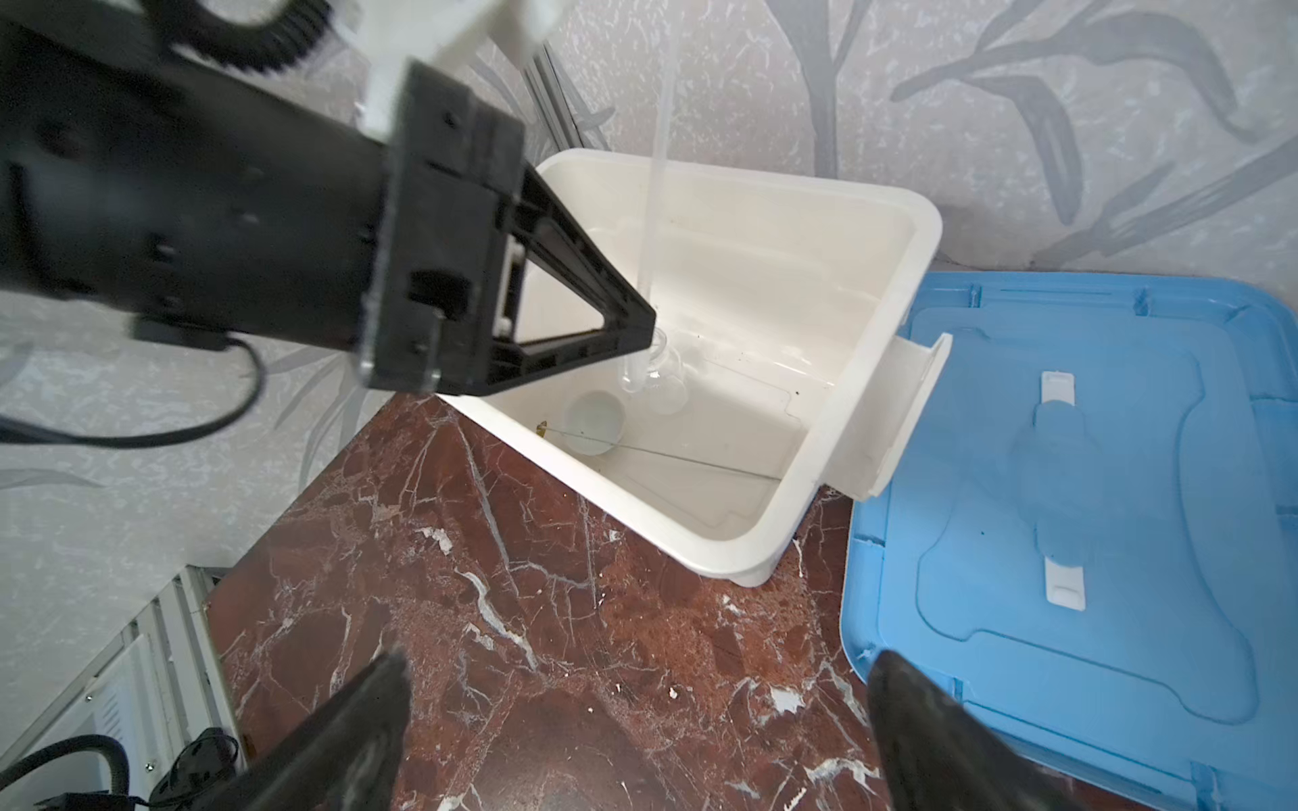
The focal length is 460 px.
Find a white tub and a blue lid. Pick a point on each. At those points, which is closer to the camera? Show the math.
White tub: at (795, 260), depth ≈ 33.8 cm
Blue lid: at (1142, 485), depth ≈ 29.9 cm
Compare the depths: 29.9 < 33.8
Answer: blue lid
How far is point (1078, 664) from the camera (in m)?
0.269
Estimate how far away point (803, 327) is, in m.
0.383
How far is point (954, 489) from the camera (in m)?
0.332
